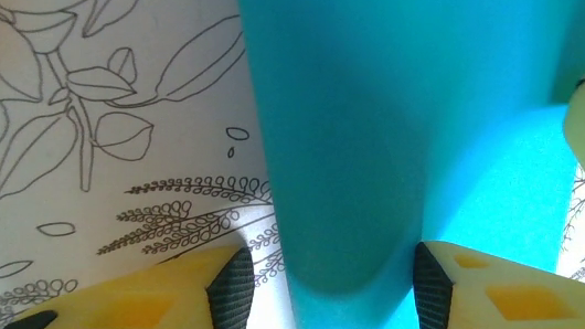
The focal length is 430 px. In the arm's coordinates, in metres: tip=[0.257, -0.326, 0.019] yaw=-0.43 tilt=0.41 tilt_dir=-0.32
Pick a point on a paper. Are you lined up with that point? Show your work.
Paper: at (115, 157)
Spot straight below the gripper: (324, 252)
Gap right in the image ~ -0.037 m
Gap up in the image ~ 0.033 m
Image right, in the arm's axes = (cos(yaw), sin(yaw)) = (cos(-0.43), sin(-0.43)) = (0.909, -0.417)
Image up, in the arm's axes = (-sin(yaw), cos(yaw)) = (0.417, 0.909)
Move = gap right * image right + gap up * image up = -0.037 * (0.909, -0.417) + 0.033 * (0.417, 0.909) = (-0.020, 0.045) m
Goal = tip + move = (0.257, -0.326) + (-0.020, 0.045) = (0.237, -0.281) m
Distance to move = sqrt((-0.020)**2 + 0.045**2) = 0.049 m
Lined up (within 0.02 m)? 0.049 >= 0.02, so no
